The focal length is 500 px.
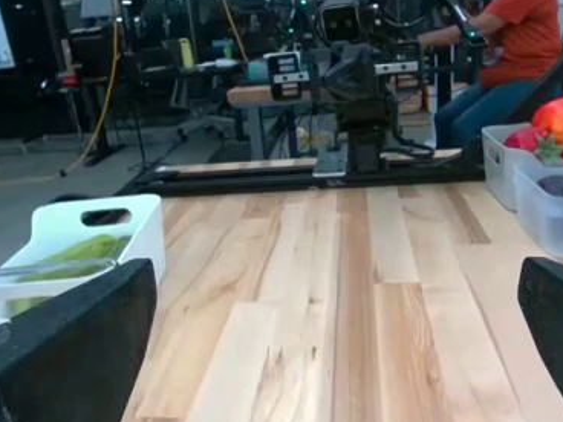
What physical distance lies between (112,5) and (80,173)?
1432 millimetres

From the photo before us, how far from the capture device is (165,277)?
54.6 cm

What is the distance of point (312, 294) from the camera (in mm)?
477

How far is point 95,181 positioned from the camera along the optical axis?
404.8cm

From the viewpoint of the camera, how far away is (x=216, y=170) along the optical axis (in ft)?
2.872

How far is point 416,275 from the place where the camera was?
1.606 ft

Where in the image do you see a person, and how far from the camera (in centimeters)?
(510, 9), 186.0 centimeters

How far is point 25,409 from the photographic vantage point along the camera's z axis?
6.6 cm

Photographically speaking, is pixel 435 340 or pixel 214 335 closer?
pixel 435 340

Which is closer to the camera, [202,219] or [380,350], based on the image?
[380,350]

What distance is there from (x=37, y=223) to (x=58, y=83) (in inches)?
149.26

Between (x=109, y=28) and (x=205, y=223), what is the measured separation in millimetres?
3649

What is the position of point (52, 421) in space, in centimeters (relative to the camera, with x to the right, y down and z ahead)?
(-3.3, 3.0, 7.2)

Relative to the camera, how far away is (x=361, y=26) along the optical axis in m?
0.569

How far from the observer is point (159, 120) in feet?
14.071

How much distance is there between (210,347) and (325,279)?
5.61 inches

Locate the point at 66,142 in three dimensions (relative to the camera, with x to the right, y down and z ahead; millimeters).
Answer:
(-1990, -633, 4612)
